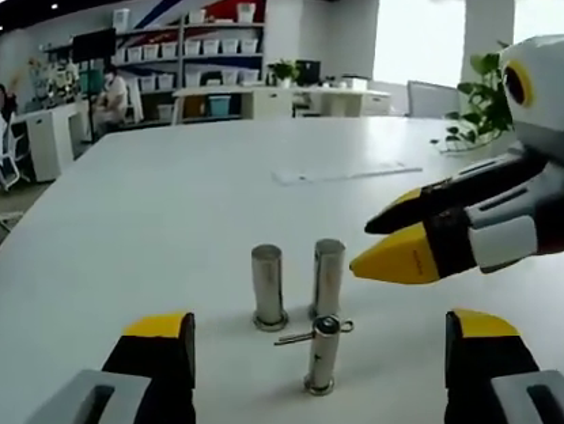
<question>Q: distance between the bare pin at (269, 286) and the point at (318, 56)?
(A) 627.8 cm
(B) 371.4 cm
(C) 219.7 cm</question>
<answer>(A)</answer>
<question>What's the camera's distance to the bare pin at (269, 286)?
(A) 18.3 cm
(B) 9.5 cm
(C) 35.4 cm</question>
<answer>(A)</answer>
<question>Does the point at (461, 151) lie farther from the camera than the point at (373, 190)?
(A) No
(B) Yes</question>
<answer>(B)</answer>
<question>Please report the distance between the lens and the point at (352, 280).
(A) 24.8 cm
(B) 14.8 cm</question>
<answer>(A)</answer>
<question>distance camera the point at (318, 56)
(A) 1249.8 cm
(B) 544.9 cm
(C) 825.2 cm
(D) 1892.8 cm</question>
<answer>(B)</answer>
